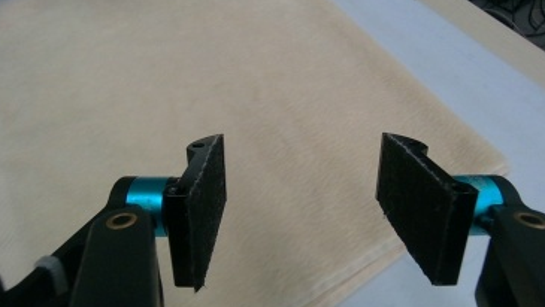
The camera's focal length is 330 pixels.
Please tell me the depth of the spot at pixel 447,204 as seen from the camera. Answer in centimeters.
7.1 cm
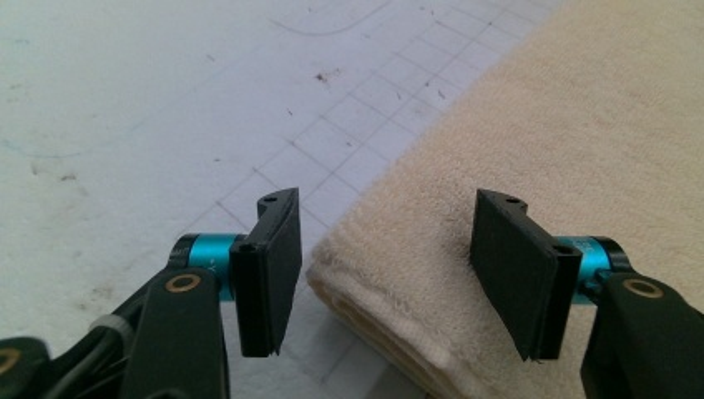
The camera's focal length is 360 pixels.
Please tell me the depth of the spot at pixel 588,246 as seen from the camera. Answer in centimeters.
7.8 cm
